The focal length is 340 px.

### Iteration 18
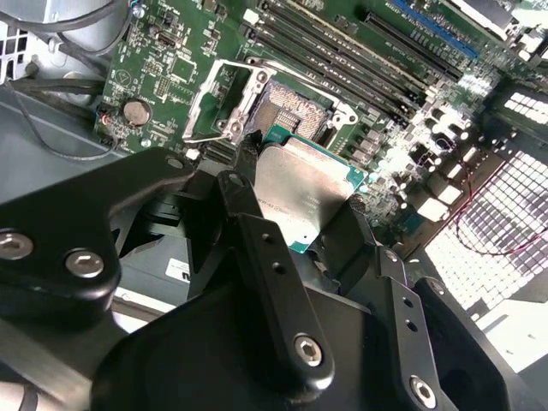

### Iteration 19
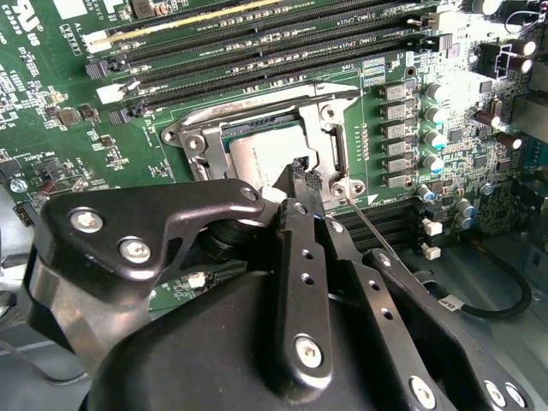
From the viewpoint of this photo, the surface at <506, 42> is 0.16 m away.
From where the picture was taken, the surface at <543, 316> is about 0.18 m away.
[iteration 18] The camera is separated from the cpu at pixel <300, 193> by 0.14 m.
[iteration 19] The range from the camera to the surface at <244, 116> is 0.17 m.
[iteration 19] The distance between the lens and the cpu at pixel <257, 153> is 0.18 m.
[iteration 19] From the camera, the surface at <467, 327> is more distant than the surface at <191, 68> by 0.03 m.
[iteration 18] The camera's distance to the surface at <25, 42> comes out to 0.26 m.
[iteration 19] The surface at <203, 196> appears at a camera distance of 0.10 m.
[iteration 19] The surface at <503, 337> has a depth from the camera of 0.18 m.
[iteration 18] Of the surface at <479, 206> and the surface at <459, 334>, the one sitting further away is the surface at <479, 206>.
